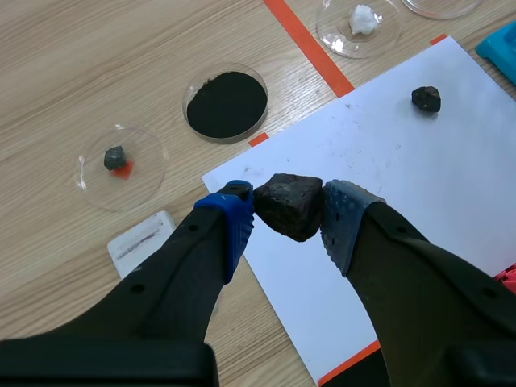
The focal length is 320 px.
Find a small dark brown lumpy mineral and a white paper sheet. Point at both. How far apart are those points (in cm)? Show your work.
Small dark brown lumpy mineral: pixel (425, 97), depth ≈ 29.5 cm
White paper sheet: pixel (441, 167), depth ≈ 29.1 cm
Offset across the image ≈ 6.8 cm
Depth offset = 29.5 - 29.1 = 0.4 cm
Straight-line distance = √(offset across the image² + depth offset²) = √(6.8² + 0.4²) = 6.8 cm
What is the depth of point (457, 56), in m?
0.32
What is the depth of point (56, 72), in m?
0.37
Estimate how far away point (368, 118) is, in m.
0.31
